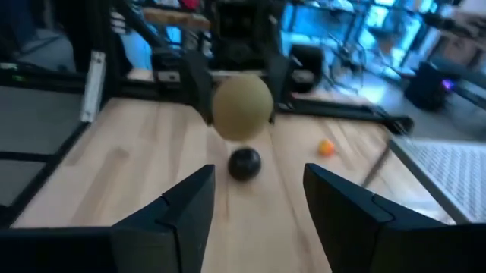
Would the black ball at 244,164 need a longer hook than the fruit at 242,106 to pull it in to the camera?
=> Yes.
A shout from the camera bounces off each object. Which of the black ball at 244,164 or the fruit at 242,106 sends its echo back slower?
=> The black ball.
